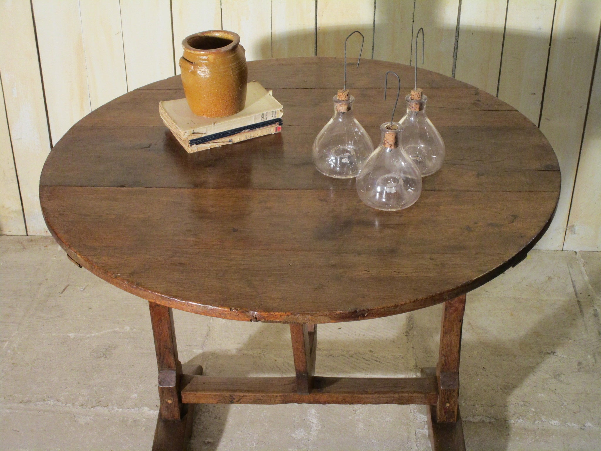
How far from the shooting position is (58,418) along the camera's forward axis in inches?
61.9

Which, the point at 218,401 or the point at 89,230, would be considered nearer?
the point at 89,230

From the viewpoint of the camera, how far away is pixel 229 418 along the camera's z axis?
1.58 metres

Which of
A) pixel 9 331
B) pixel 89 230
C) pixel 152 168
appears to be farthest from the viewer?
pixel 9 331

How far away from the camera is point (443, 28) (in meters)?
1.84

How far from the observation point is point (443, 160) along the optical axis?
45.9 inches

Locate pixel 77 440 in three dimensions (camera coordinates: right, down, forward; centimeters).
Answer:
(-54, 52, 152)

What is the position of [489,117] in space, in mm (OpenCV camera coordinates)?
(402, -231, 1331)

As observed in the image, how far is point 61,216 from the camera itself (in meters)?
1.02

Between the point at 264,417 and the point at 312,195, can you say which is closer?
the point at 312,195

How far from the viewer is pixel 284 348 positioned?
1.77 m

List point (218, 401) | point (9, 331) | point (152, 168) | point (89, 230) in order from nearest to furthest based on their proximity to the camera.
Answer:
point (89, 230), point (152, 168), point (218, 401), point (9, 331)

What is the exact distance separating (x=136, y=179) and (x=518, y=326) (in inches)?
47.9

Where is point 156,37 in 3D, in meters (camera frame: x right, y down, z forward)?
(-0.44, -0.57, 1.90)

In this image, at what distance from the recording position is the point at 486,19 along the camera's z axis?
1819 millimetres

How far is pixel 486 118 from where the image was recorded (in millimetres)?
1326

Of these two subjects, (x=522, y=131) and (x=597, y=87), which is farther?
(x=597, y=87)

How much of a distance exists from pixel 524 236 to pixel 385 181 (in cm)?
23

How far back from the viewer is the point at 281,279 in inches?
34.5

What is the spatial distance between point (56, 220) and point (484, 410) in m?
1.13

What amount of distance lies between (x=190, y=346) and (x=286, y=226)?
0.91 m

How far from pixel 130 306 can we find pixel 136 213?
0.96m

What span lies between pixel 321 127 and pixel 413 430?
2.56ft
